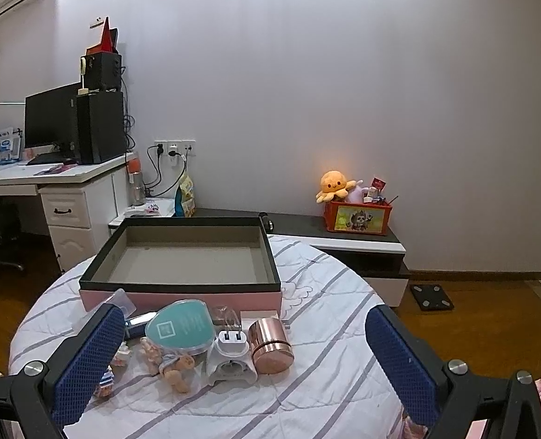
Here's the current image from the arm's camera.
range the point at (451, 113) to the point at (22, 280) (metres) ... 2.87
depth reading for the point at (179, 122) (metres) ... 1.46
the point at (469, 313) depth estimate (metres) ... 1.42
the point at (451, 113) z-depth (metres) ... 1.37
distance the point at (469, 313) to the point at (62, 103) (metres) ... 2.77
